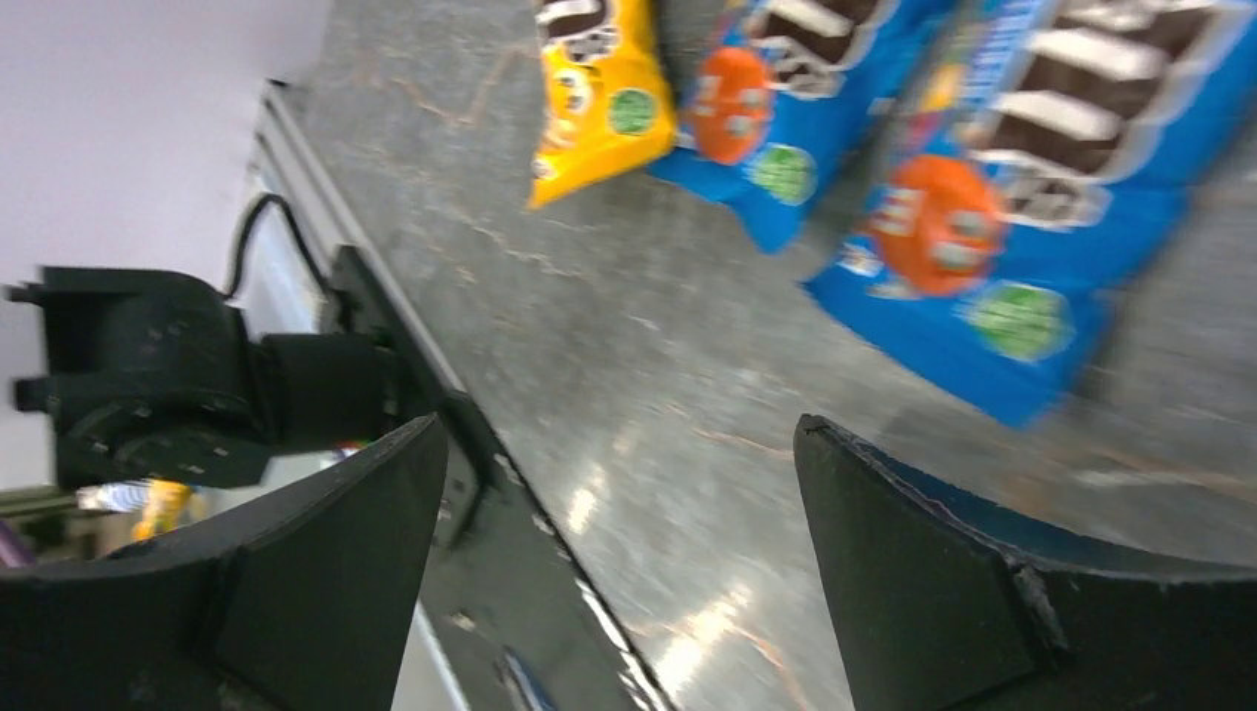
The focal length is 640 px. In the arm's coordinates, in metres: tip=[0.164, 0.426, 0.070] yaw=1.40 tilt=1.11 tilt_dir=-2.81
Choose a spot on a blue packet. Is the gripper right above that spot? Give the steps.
Blue packet: pixel (1088, 97)
Where the gripper would land: (759, 415)
Error right in the image: about 0.086 m
Error up in the image: about 0.064 m
Image right, in the arm's axes = (cos(yaw), sin(yaw)) = (cos(1.40), sin(1.40)) = (0.170, 0.985)
Image up, in the arm's axes = (-sin(yaw), cos(yaw)) = (-0.985, 0.170)
Move = error right * image right + error up * image up = 0.086 * (0.170, 0.985) + 0.064 * (-0.985, 0.170) = (-0.048, 0.096) m
Goal = tip + move = (0.164, 0.426) + (-0.048, 0.096) = (0.116, 0.522) m
Distance to move = sqrt((-0.048)^2 + 0.096^2) = 0.107 m
Lined up (within 0.02 m)? 0.107 >= 0.02, so no
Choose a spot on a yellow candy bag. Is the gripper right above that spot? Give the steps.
Yellow candy bag: pixel (608, 132)
Where the gripper would land: (759, 415)
Error right in the image: about -0.038 m
Error up in the image: about 0.089 m
Image right, in the arm's axes = (cos(yaw), sin(yaw)) = (cos(1.40), sin(1.40)) = (0.170, 0.985)
Image up, in the arm's axes = (-sin(yaw), cos(yaw)) = (-0.985, 0.170)
Move = error right * image right + error up * image up = -0.038 * (0.170, 0.985) + 0.089 * (-0.985, 0.170) = (-0.094, -0.022) m
Goal = tip + move = (0.164, 0.426) + (-0.094, -0.022) = (0.070, 0.404) m
Distance to move = sqrt((-0.094)^2 + (-0.022)^2) = 0.097 m
Lined up (within 0.02 m)? 0.097 >= 0.02, so no
